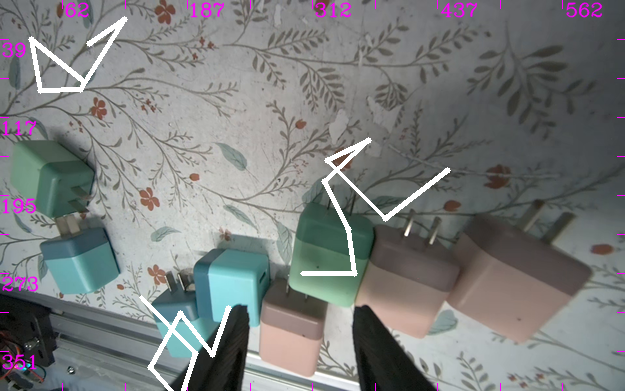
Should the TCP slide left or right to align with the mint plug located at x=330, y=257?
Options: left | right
right

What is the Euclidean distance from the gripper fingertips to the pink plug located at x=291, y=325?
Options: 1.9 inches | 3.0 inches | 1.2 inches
1.9 inches

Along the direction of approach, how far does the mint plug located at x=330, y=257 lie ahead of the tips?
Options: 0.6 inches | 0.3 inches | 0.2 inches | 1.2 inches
1.2 inches

